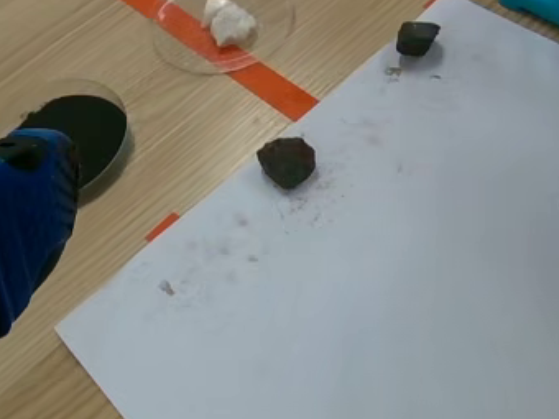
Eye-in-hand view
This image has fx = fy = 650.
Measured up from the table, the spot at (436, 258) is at 0.0 cm.
